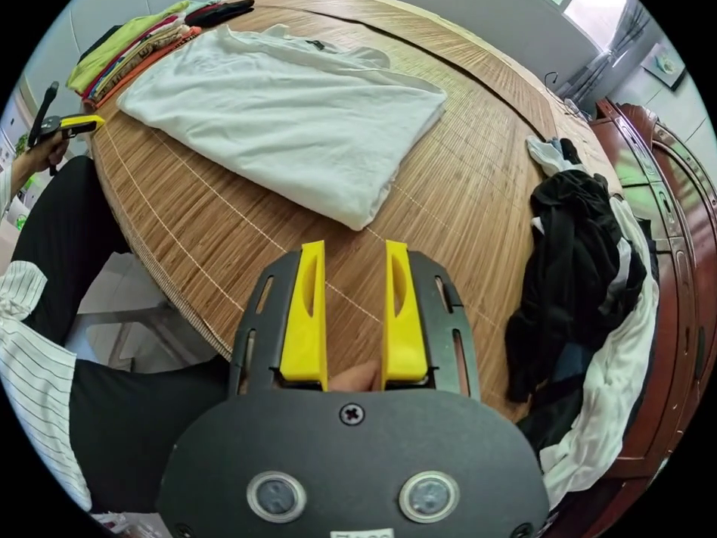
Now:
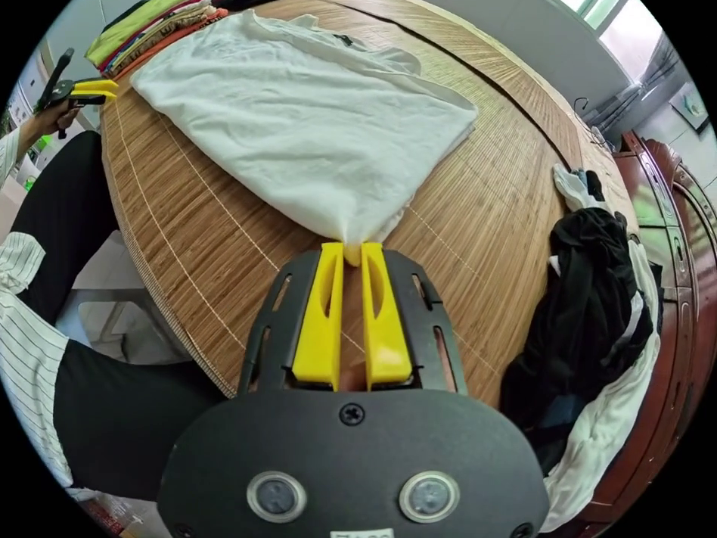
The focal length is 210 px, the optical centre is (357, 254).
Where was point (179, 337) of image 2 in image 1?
[195, 326]
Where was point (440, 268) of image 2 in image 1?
[429, 234]
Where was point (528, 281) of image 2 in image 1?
[514, 242]
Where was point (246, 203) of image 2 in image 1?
[250, 196]
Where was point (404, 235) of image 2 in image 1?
[393, 208]
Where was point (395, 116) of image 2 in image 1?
[372, 108]
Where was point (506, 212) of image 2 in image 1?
[484, 182]
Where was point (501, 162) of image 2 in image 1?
[474, 139]
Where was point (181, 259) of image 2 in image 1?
[191, 254]
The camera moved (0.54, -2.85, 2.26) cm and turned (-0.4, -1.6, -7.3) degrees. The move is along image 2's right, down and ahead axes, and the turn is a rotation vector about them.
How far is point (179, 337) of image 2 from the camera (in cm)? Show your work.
Same point in image 1: (195, 326)
Lens distortion: too large to triangulate
Estimated depth ≈ 14.7 cm
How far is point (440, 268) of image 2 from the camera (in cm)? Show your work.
Same point in image 1: (429, 234)
Lens distortion: small
Without the rotation = (429, 234) rotated by (0.4, 1.6, 7.3) degrees = (438, 242)
Shift in y = 242 - 268 = -26 px
Pixels from centre = 242 - 254 = -12 px
Depth = (focal length · move down - pixels from centre · move ahead) / shift = (210 · (-2.85) - (-12) · 2.26) / (-26) = (-598.5 - (-27.12)) / (-26) = -571.38 / (-26) = 22.0 cm
